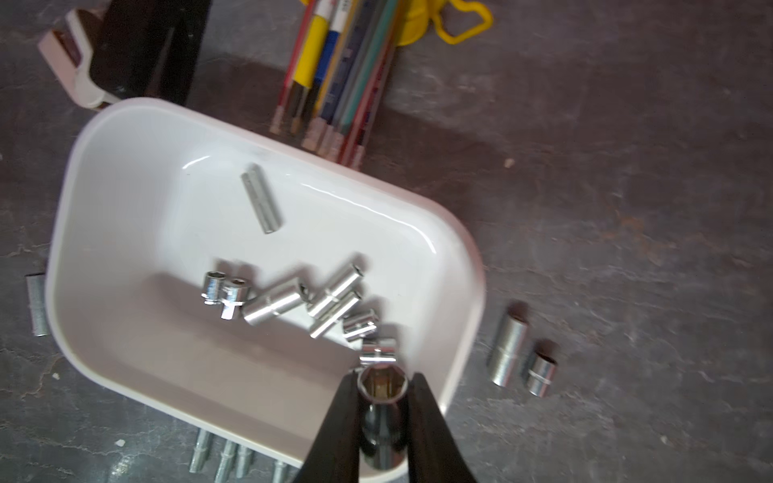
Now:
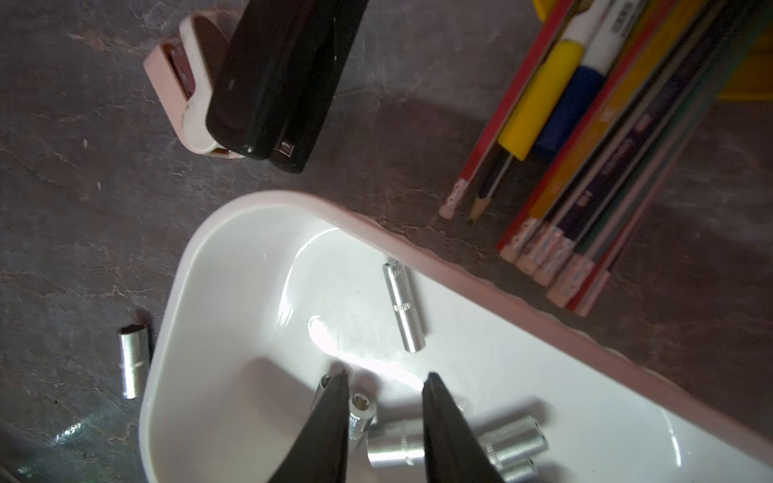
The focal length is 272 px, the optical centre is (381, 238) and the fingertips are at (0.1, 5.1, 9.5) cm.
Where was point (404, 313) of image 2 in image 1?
[258, 205]
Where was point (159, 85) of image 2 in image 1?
[53, 59]
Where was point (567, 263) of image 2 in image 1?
[331, 139]
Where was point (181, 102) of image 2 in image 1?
[71, 70]
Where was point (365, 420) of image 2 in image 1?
[239, 291]
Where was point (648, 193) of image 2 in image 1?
[365, 93]
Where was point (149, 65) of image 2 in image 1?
[42, 46]
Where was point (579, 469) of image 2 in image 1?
[391, 296]
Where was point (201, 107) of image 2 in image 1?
[88, 71]
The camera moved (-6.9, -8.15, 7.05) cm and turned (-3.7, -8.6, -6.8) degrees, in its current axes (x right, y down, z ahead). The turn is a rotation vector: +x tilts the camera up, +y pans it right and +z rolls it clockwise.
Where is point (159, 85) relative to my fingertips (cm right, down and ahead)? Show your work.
In image 1: (53, 59)
Lens distortion: small, but non-square pixels can throw off triangulation
Depth ≈ 14.7 cm
Right of the camera ≈ -12.1 cm
Down from the camera ≈ -7.7 cm
From the fingertips = (right, down, depth) - fingertips = (-12.1, -7.7, 14.7) - (0.1, 5.1, 9.5) = (-12.2, -12.8, 5.2) cm
Would the fingertips close on that exact spot? no
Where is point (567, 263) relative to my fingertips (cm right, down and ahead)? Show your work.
In image 1: (331, 139)
Lens distortion: small
With the camera's turn undone = (331, 139) rotated by (3.7, 8.6, 6.8) degrees = (385, 117)
Parallax in x = 385 - 567 = -182 px
Pixels from centre = 385 - 381 = 4 px
Depth = (focal length · move right - pixels from centre · move ahead) / parallax = (272 · (-6.9) - 4 · 7.05) / (-182) = (-1876.8 - 28.2) / (-182) = -1905 / (-182) = 10.5 cm
Right of the camera = (x - centre x) · depth / focal length = (567 - 381) · 10.5 / 272 = 7.2 cm
Down from the camera = (y - centre y) · depth / focal length = (263 - 238) · 10.5 / 272 = 1.0 cm
From the fingertips = (right, down, depth) - fingertips = (7.2, 1.0, 10.5) - (0.1, 5.1, 9.5) = (7.1, -4.1, 1.0) cm
Would the fingertips close on that exact spot? no
